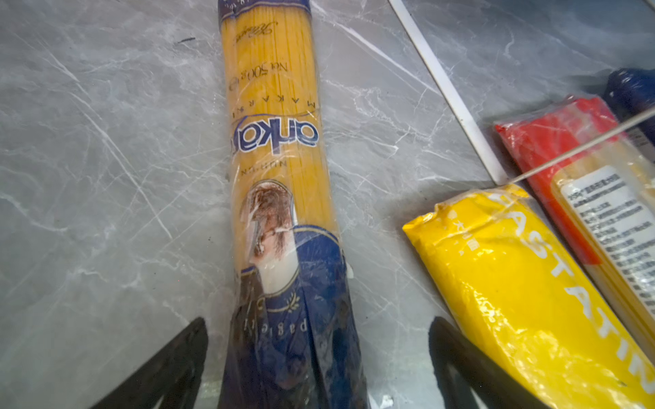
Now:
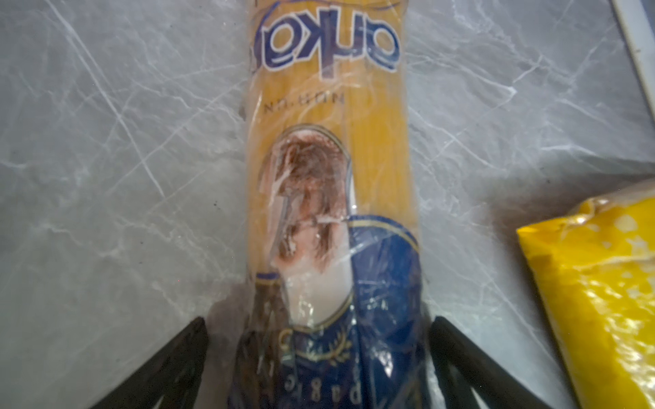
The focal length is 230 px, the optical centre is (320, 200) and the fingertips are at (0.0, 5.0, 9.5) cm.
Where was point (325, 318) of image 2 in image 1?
[283, 286]
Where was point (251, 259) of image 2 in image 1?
[237, 263]
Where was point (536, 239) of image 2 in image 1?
[412, 230]
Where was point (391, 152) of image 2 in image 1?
[316, 189]
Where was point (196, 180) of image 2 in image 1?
[195, 224]
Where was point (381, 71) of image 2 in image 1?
[307, 147]
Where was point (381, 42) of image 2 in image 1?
[305, 132]
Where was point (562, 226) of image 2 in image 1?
[422, 220]
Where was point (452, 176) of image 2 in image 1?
[366, 202]
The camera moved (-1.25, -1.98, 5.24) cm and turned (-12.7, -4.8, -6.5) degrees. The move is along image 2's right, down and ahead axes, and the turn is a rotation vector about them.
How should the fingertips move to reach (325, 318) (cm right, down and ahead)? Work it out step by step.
Match in image 1: (283, 286)
Lens distortion: small
With the camera's turn undone = (283, 286) rotated by (12.7, 4.8, 6.5) degrees = (298, 228)
Shift in y = 228 - 318 = -90 px
Pixels from centre = 228 - 200 = 28 px
Depth = (focal length * move down - pixels from centre * move ahead) / shift = (230 * (-1.98) - 28 * 5.24) / (-90) = (-455.4 - 146.72) / (-90) = -602.12 / (-90) = 6.7 cm
Right of the camera ≈ 0.2 cm
Down from the camera ≈ 3.2 cm
Offset = (right, down, depth) - fingertips = (0.2, 3.2, 6.7) - (0.0, 5.0, 9.5) = (0.2, -1.8, -2.8) cm
Would the fingertips close on that exact spot? no
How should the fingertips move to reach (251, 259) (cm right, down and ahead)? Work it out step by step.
Match in image 1: (237, 263)
Lens distortion: small
With the camera's turn undone = (237, 263) rotated by (12.7, 4.8, 6.5) degrees = (257, 202)
Shift in y = 202 - 259 = -57 px
Pixels from centre = 202 - 200 = 2 px
Depth = (focal length * move down - pixels from centre * move ahead) / shift = (230 * (-1.98) - 2 * 5.24) / (-57) = (-455.4 - 10.48) / (-57) = -465.88 / (-57) = 8.2 cm
Right of the camera ≈ -2.5 cm
Down from the camera ≈ 1.9 cm
Offset = (right, down, depth) - fingertips = (-2.5, 1.9, 8.2) - (0.0, 5.0, 9.5) = (-2.5, -3.1, -1.3) cm
Would the fingertips close on that exact spot? no
